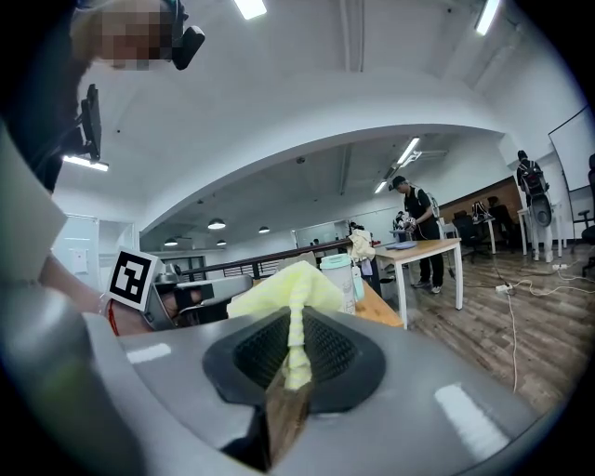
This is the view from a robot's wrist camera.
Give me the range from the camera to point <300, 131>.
About 1.48 meters.

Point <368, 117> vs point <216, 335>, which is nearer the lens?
Point <216, 335>.

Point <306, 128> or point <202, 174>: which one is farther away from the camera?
Point <202, 174>.

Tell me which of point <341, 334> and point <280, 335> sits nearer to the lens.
Point <341, 334>.

